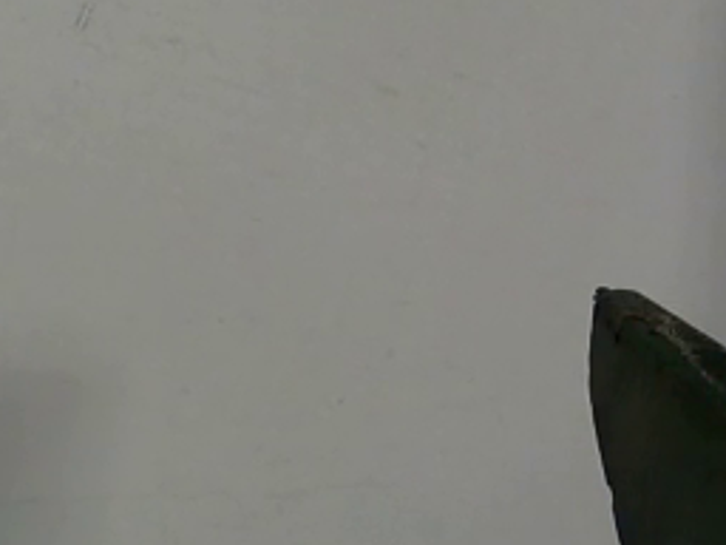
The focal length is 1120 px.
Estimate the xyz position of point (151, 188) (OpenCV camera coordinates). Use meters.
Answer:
(-0.050, -0.020, 0.263)

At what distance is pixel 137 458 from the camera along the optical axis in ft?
0.90

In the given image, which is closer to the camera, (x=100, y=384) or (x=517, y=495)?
(x=100, y=384)

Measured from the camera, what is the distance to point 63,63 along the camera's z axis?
0.24m

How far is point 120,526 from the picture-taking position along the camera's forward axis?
0.27 meters

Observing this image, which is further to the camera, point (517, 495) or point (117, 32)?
point (517, 495)

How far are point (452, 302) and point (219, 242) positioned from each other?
10.1 centimetres

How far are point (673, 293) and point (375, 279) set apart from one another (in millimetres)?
190

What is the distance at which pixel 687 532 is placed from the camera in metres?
0.11

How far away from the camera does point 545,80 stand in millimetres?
377

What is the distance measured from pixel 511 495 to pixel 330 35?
0.18 m

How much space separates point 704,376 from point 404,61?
0.23 meters

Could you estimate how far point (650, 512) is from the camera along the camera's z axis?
12.3 cm

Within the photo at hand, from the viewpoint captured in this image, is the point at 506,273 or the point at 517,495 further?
the point at 517,495

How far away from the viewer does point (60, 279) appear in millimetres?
249

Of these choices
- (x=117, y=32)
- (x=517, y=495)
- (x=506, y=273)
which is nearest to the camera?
(x=117, y=32)

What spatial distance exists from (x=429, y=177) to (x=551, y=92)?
0.07 meters

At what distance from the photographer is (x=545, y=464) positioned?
414 mm

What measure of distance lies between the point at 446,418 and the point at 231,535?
3.64 inches

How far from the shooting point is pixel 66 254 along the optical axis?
0.25 m

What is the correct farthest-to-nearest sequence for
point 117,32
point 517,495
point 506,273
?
point 517,495, point 506,273, point 117,32

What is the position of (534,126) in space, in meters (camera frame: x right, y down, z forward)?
(0.058, -0.050, 0.377)

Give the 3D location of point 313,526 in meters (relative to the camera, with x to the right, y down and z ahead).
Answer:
(-0.014, 0.072, 0.325)
